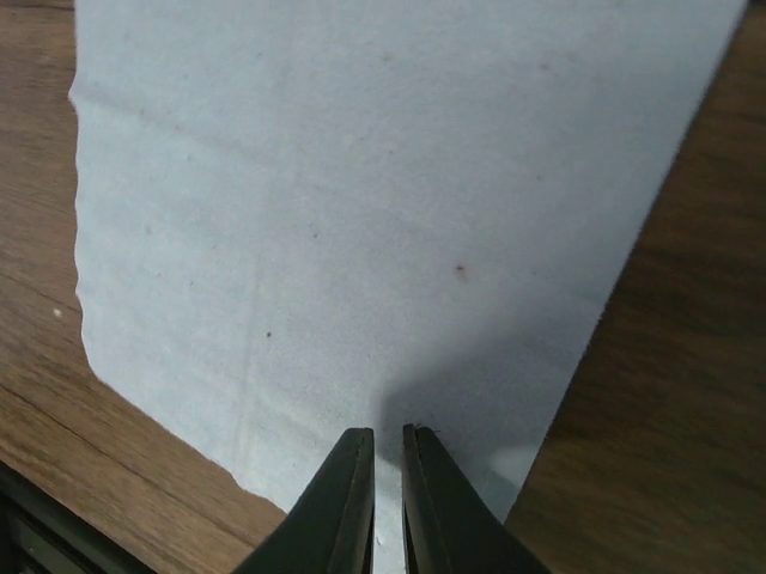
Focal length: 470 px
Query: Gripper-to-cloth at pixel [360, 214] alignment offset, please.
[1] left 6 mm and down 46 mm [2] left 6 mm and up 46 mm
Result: 2
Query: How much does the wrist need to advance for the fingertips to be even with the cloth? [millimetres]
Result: 16 mm.
